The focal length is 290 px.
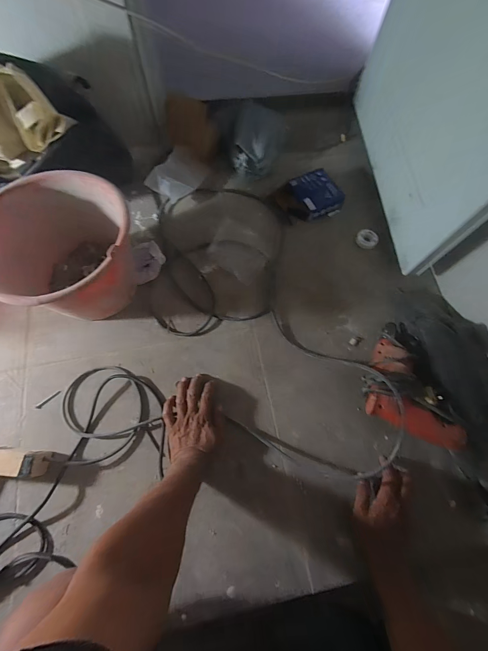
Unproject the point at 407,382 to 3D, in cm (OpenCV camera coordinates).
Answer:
(32.1, 11.3, 56.4)

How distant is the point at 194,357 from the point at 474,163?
635 mm

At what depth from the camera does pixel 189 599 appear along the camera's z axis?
48.3cm

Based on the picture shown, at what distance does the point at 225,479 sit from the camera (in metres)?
0.552

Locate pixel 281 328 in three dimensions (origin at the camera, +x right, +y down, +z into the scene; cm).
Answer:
(8.7, 0.6, 66.5)

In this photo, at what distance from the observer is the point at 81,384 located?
606 mm

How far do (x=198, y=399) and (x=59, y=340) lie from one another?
0.351 metres

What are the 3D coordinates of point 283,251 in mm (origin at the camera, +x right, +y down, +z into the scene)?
(100, -188, 731)

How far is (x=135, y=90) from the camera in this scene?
2.462 feet

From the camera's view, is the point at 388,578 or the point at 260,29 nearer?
the point at 388,578

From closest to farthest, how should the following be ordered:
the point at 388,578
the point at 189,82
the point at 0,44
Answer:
the point at 388,578, the point at 0,44, the point at 189,82

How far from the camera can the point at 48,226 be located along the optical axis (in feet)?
2.025

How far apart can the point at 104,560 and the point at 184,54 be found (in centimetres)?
121.2

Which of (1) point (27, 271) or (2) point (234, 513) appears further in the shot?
(1) point (27, 271)

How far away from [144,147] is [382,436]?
3.195 feet

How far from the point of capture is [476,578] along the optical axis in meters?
0.606

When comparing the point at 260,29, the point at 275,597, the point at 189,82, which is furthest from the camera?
the point at 189,82

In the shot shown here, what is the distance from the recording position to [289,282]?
70.6 cm

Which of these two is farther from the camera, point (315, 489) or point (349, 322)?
point (349, 322)

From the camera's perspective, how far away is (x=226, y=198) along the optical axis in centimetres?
80.3

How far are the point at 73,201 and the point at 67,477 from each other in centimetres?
56.5

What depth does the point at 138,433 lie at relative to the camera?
0.578 meters

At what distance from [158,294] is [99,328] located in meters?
0.153
